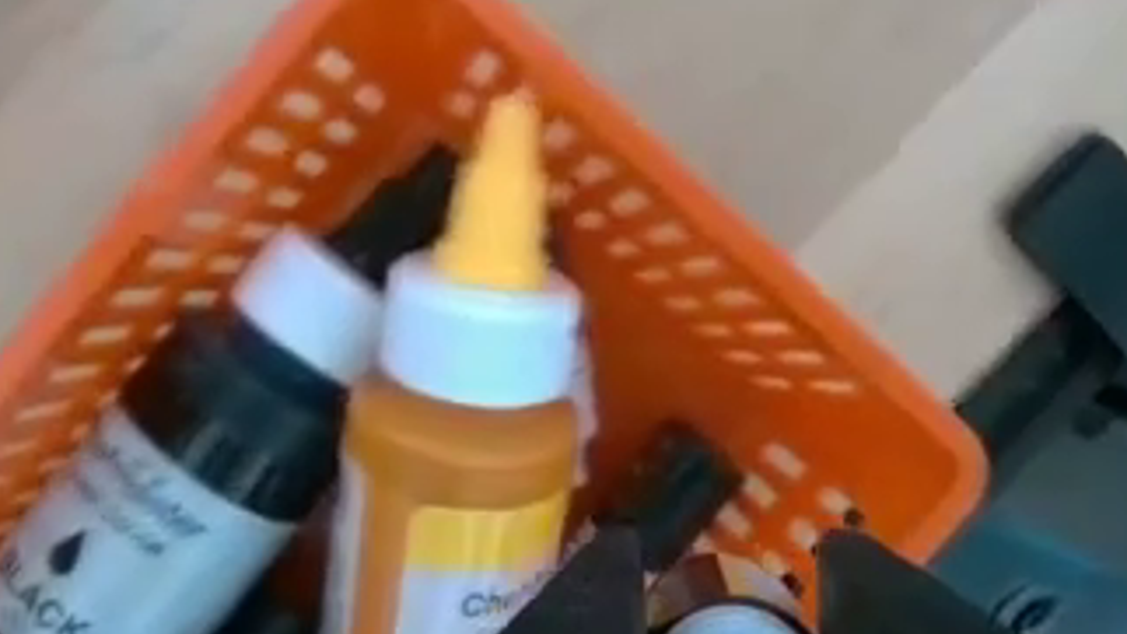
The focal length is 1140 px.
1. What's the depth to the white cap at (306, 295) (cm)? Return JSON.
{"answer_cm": 16.2}
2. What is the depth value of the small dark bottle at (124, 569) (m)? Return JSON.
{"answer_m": 0.166}
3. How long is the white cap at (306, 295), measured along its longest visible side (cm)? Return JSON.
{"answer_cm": 2.1}
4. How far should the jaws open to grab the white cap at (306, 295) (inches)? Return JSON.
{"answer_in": 0.6}
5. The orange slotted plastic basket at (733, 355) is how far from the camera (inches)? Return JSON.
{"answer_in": 7.3}
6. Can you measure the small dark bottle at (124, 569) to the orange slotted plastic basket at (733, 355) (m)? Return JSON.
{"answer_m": 0.098}
